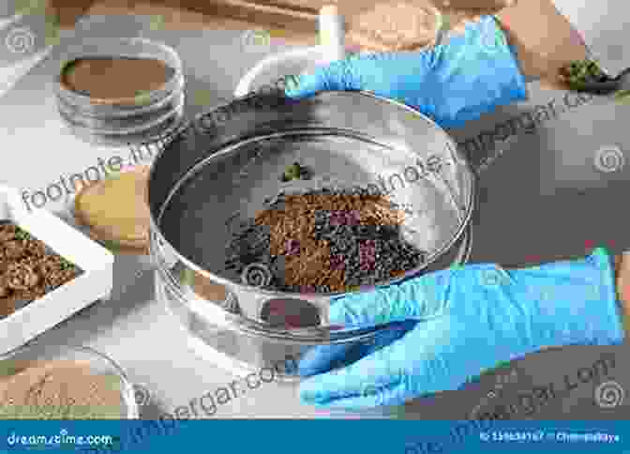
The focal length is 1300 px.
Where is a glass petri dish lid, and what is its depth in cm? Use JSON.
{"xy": [114, 52], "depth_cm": 96.5}
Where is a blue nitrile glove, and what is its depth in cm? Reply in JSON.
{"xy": [463, 327], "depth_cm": 74.2}
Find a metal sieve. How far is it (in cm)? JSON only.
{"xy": [247, 185], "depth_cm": 85.2}
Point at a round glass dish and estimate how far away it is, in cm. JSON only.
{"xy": [122, 109], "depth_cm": 91.2}
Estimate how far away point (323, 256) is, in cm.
78.2
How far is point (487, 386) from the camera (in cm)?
78.2
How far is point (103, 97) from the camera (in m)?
0.928
